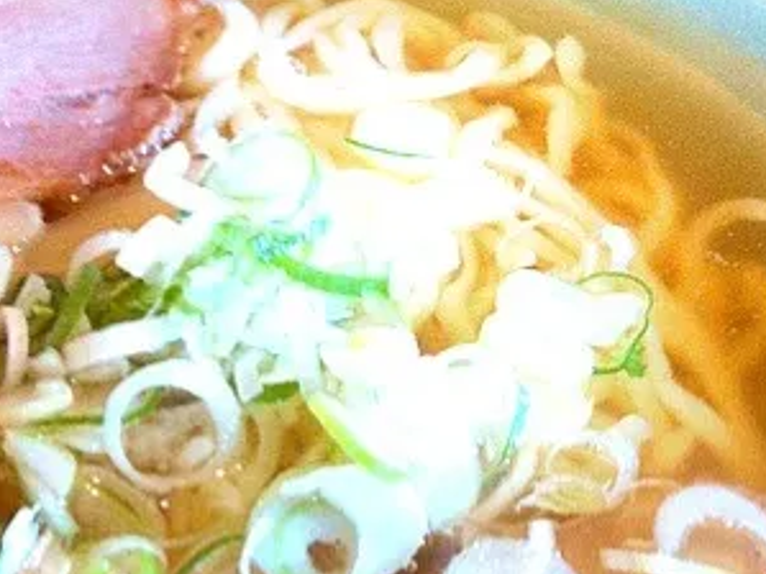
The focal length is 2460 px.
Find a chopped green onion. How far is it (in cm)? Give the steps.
Position in the image: (329, 536)
Edge pixels: (242, 567), (423, 506)
Size in the image = sqrt((423 - 242)^2 + (567 - 506)^2) = 191 px
True size: about 2.4 cm
Distance from the camera = focal length * true size / size in the image = 2460 * 2.4 / 191 = 30.9 cm
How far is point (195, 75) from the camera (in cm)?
35.5
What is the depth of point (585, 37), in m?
0.360
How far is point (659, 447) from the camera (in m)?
0.327
